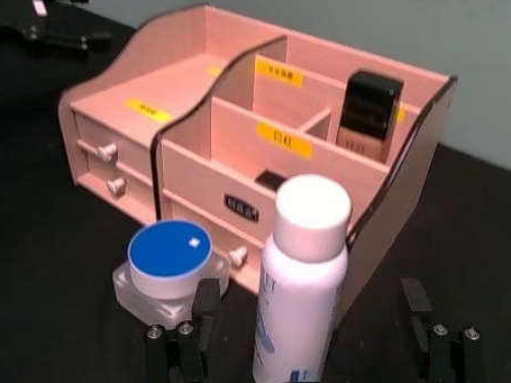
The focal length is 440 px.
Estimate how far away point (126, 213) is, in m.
0.39
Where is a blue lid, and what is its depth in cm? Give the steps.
Location: (171, 248)
Edges: (128, 248), (211, 248)
Size in pixels = 211 - 128 = 83 px
True size ≈ 5.3 cm
Distance from the camera = focal length · true size / size in pixels = 440 · 5.3 / 83 = 28.1 cm
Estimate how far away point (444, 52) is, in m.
0.52
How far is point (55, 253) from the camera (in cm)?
34.5
